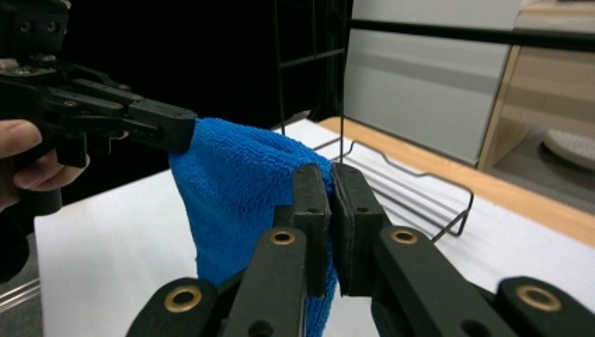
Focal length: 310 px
Depth of the spot at pixel x=343, y=238 from the viewer? ~85mm
For this image, determine the depth of the spot at pixel x=98, y=77. ~218mm
Quick one: depth of the spot at pixel x=112, y=252? ~373mm
In three-dimensional space, how far apart are the spot at pixel x=500, y=264 and the spot at pixel x=274, y=139? ~311mm
How far into the scene is the spot at pixel x=361, y=101, counting from the camera? ~1838mm
Check which of the spot at pixel x=500, y=264 and the spot at pixel x=253, y=222 is farther from the camera. The spot at pixel x=500, y=264
What's the camera depth reading for the spot at pixel x=274, y=139? ~158mm
Work out how far the spot at pixel x=343, y=238 is from the spot at pixel x=112, y=252. ~384mm
